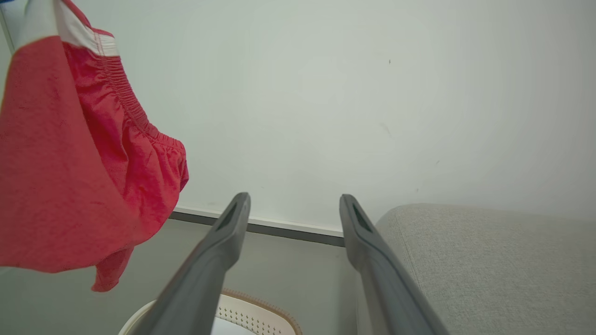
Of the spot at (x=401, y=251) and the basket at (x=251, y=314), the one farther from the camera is the basket at (x=251, y=314).
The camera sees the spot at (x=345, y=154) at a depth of 672 mm.
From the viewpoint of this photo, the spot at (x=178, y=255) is 753 mm away.
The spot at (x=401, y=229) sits 397 mm from the camera.
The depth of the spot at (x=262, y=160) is 732 mm.
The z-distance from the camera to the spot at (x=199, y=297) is 63 mm.
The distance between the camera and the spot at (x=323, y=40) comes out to 558 mm.
